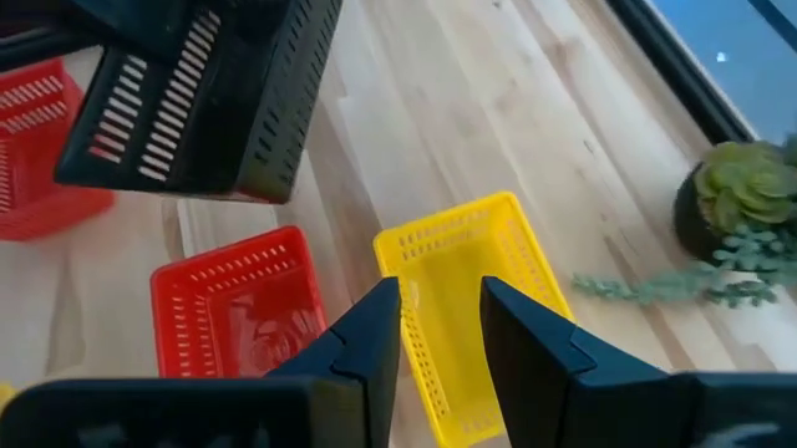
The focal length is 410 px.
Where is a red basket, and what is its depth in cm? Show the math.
Location: (45, 205)
Edge pixels: (13, 71), (60, 230)
Size in the image = √((60 - 13)² + (230 - 71)²) = 166 px
True size ≈ 16.0 cm
Depth = focal length · true size / size in the image = 410 · 16.0 / 166 = 39.5 cm
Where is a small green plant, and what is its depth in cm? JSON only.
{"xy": [760, 253], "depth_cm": 28.0}
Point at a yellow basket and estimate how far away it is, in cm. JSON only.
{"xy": [468, 243], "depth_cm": 35.9}
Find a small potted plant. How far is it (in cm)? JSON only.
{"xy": [735, 210], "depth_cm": 28.6}
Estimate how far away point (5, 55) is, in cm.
44.8
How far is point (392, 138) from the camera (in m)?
0.413
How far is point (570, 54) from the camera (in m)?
0.444
